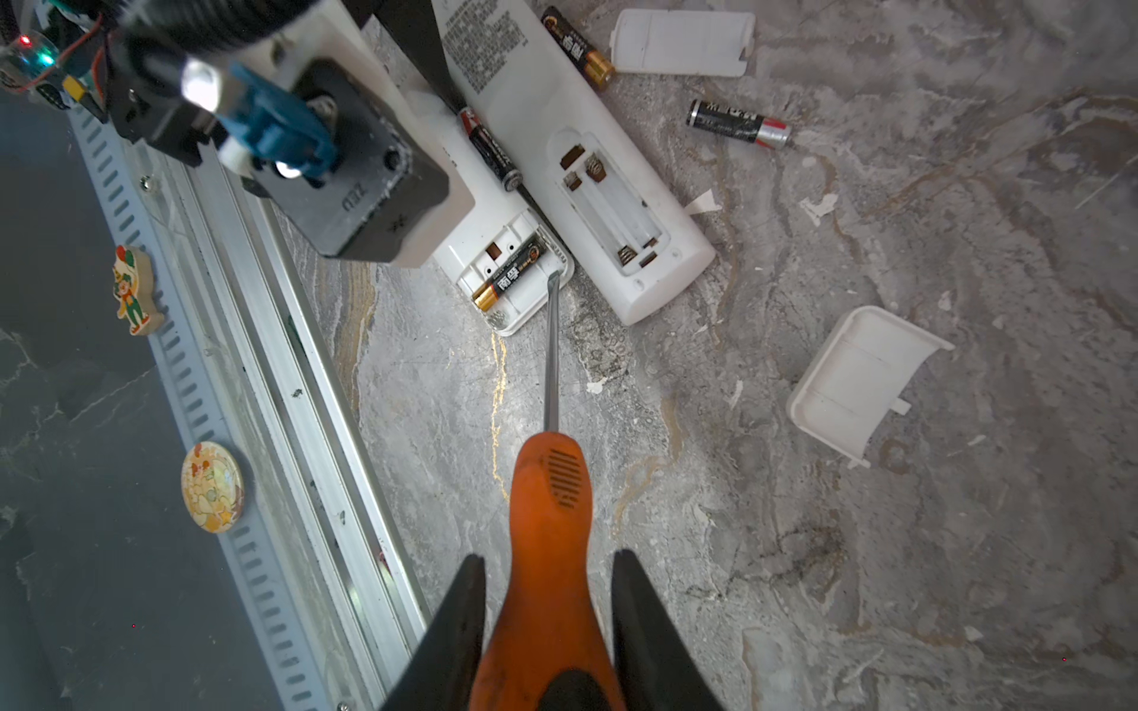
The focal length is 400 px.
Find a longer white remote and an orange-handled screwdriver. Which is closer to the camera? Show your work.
Longer white remote: at (555, 123), depth ≈ 18.0 cm
Orange-handled screwdriver: at (549, 504), depth ≈ 9.6 cm
Compare the depths: 9.6 < 18.0
Answer: orange-handled screwdriver
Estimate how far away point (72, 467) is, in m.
0.31
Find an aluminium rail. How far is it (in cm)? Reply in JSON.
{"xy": [277, 369], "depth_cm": 25.6}
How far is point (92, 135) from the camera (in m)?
0.28
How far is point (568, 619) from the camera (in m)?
0.08
